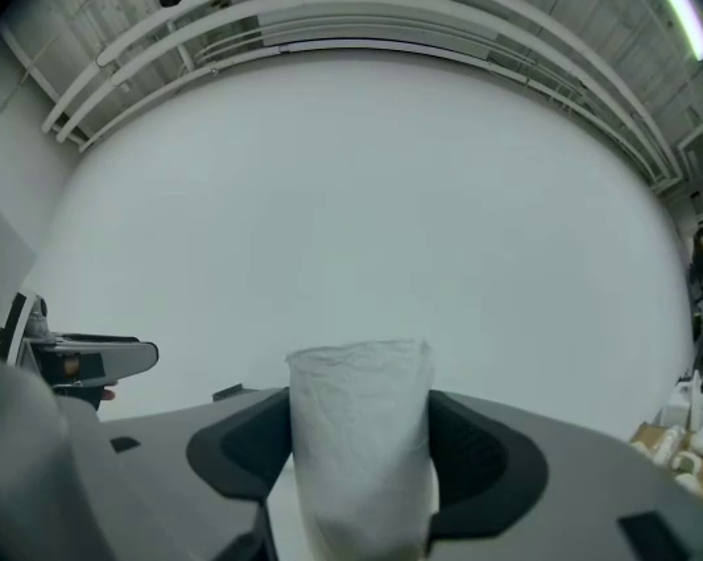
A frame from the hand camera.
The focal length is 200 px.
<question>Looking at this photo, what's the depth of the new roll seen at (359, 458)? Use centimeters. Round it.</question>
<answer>8</answer>
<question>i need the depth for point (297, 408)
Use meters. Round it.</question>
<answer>0.09</answer>
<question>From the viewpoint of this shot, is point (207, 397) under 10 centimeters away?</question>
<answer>Nope.</answer>
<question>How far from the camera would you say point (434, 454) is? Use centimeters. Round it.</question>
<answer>8</answer>
